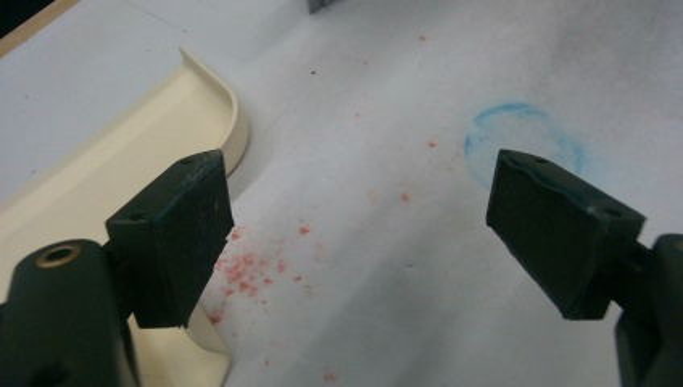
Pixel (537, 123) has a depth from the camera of 6.0in.
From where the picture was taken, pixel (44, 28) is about 12.3in away.
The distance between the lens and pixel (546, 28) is 6.9in.
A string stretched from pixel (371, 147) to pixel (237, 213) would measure 2.8in.
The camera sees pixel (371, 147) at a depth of 6.5in.
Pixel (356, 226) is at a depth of 5.9in.
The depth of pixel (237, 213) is 6.5in.
